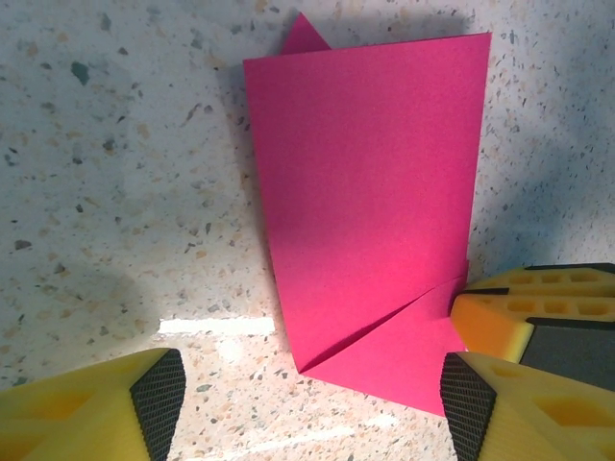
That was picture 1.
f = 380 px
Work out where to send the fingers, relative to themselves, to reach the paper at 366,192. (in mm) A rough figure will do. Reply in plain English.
Should be 17 millimetres to the right, 26 millimetres up and 52 millimetres forward.
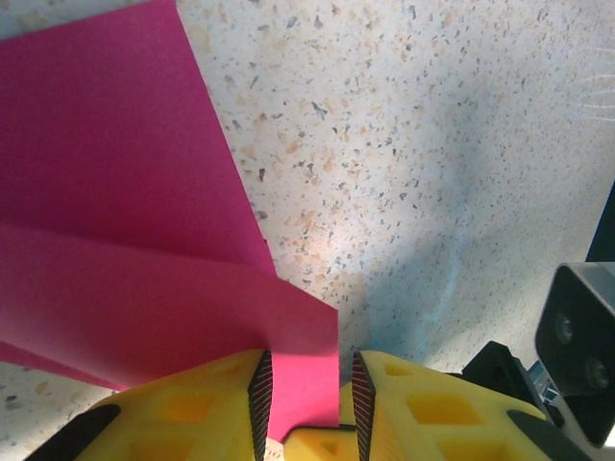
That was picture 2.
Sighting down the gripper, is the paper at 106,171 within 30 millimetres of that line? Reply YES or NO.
NO
